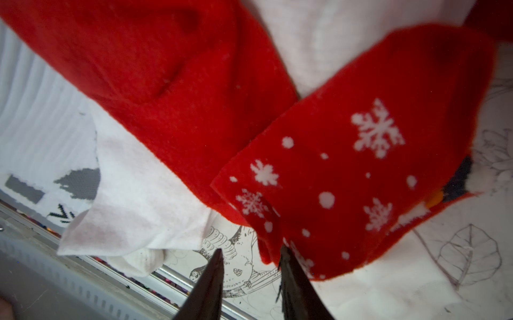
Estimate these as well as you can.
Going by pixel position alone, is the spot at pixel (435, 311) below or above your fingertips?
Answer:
below
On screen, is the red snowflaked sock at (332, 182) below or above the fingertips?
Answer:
above
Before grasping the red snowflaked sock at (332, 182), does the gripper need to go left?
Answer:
no
